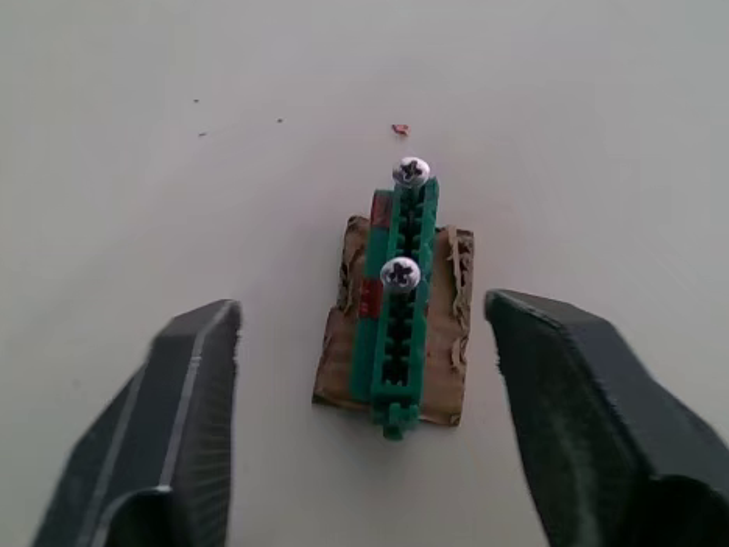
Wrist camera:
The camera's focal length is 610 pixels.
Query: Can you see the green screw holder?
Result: yes
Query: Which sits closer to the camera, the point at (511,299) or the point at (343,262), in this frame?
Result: I'd say the point at (511,299).
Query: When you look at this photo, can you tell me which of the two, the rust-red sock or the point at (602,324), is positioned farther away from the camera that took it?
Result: The camera can't see the rust-red sock from here.
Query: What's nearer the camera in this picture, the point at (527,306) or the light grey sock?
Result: I don't see a light grey sock.
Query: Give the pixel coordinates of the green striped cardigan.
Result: No green striped cardigan in view, so I can't say.
